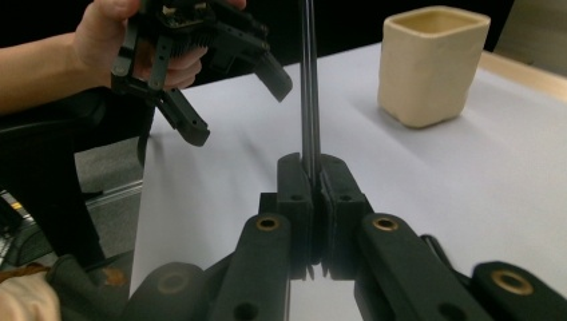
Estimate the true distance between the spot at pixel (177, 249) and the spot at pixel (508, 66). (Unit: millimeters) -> about 557 millimeters
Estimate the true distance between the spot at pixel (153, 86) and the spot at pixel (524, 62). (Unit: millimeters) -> about 1670 millimeters
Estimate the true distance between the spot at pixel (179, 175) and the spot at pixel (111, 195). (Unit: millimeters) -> about 1262 millimeters
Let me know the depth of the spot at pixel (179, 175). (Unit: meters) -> about 0.329 meters
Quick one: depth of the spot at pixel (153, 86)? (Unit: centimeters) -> about 19.1 centimeters
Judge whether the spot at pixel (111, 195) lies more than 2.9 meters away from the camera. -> no
